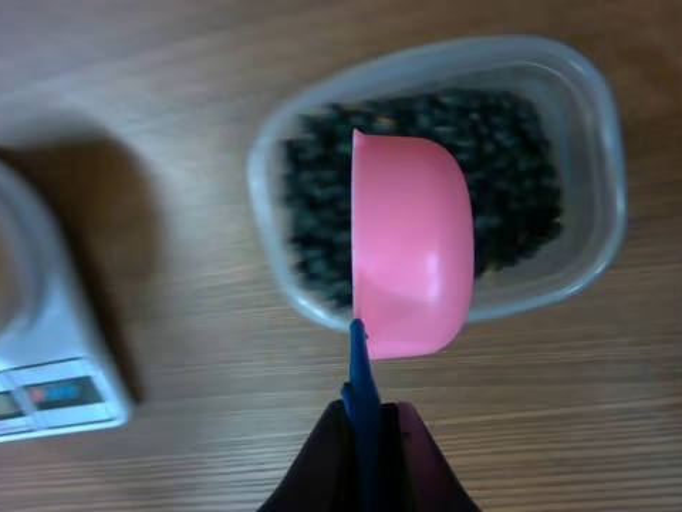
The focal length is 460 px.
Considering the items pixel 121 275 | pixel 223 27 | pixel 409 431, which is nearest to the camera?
pixel 409 431

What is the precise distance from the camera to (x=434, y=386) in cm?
30.3

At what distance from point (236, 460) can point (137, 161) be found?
0.227m

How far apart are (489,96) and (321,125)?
86mm

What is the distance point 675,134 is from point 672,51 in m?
0.043

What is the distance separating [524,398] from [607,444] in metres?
0.062

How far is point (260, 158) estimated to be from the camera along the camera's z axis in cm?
21.5

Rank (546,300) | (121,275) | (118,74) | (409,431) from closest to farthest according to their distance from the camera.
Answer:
(409,431) < (546,300) < (118,74) < (121,275)

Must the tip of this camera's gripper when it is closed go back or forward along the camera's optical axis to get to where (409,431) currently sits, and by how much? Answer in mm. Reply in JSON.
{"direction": "back", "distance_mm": 18}

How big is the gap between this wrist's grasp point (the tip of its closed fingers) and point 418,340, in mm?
58

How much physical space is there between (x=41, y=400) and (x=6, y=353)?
0.043 metres

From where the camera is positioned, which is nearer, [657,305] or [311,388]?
[657,305]

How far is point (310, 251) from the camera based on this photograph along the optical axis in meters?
0.221

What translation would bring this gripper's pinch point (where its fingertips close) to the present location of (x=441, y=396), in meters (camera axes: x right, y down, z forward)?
(0.061, 0.059, 0.209)

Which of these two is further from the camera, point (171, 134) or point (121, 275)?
point (121, 275)

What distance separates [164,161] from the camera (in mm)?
307

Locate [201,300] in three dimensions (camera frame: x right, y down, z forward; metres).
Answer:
(-0.096, 0.031, 0.326)

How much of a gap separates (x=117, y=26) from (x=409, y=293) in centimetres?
26.5

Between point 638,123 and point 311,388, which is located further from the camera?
point 311,388

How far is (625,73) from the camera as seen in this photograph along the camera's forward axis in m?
0.235

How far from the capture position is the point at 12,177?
0.316 meters

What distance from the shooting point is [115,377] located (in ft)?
1.127

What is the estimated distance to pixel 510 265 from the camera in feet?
0.744

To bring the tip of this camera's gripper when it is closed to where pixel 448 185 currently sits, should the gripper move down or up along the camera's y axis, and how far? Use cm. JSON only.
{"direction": "up", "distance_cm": 5.9}

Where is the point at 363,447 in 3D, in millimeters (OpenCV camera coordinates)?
(4, 33, 79)

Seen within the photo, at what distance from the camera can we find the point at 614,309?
266mm

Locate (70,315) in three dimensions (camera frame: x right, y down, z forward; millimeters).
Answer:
(-183, 40, 326)
